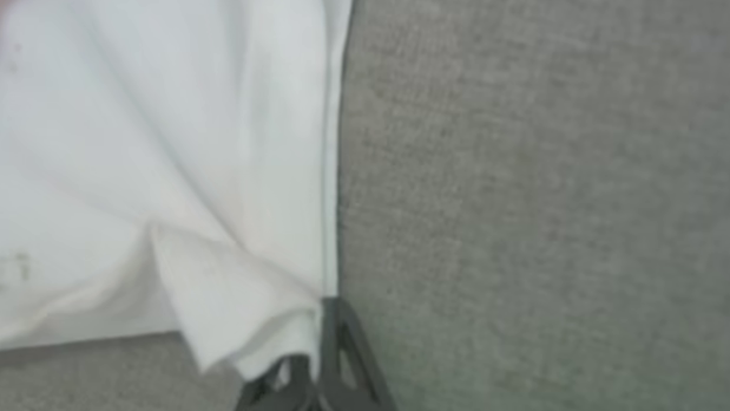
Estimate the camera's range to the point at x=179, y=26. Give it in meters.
0.134 meters

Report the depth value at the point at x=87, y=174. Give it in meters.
0.127 meters

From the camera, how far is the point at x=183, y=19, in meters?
0.134 meters

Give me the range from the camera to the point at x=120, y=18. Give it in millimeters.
137 millimeters

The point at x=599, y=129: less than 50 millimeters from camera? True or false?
false

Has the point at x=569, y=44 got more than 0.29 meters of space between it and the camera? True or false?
false

